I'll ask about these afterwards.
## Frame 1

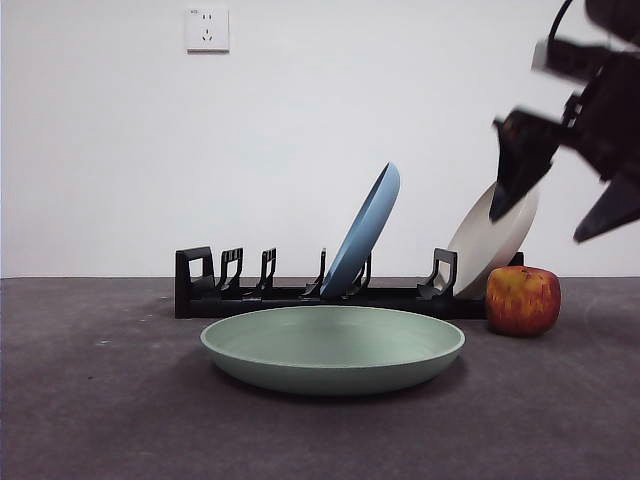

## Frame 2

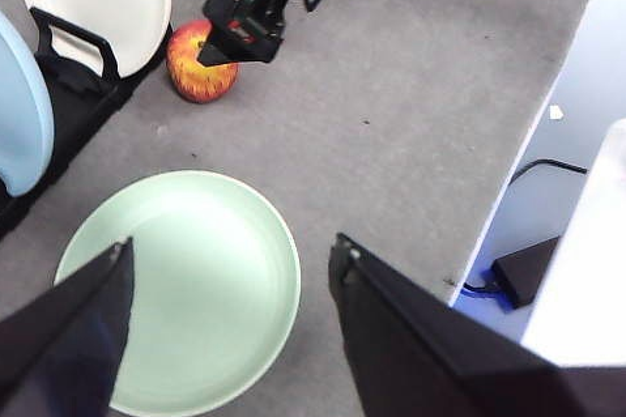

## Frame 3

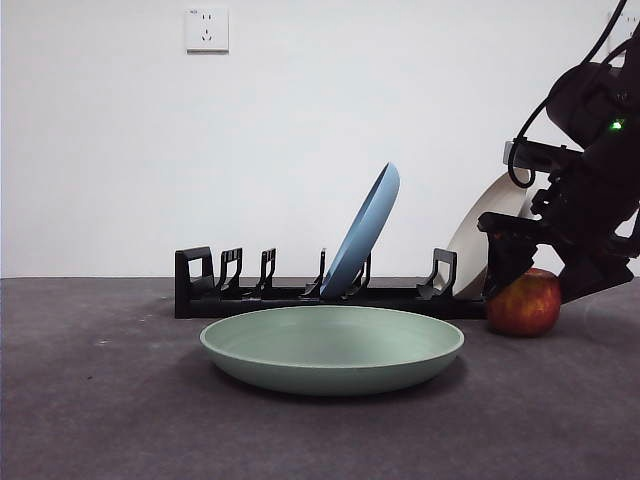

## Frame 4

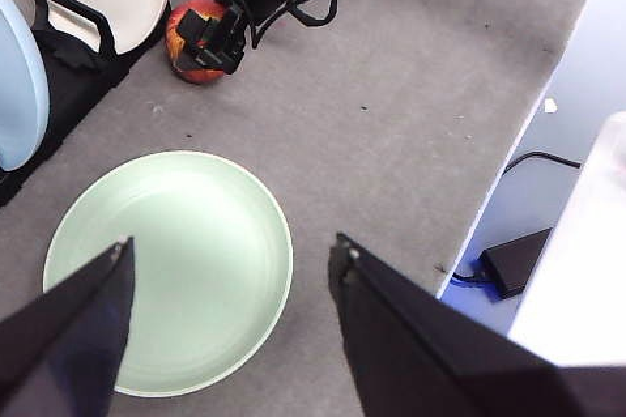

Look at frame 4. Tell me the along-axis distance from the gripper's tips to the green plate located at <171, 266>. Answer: 31.0 centimeters
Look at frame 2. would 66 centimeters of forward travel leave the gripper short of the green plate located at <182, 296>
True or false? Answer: False
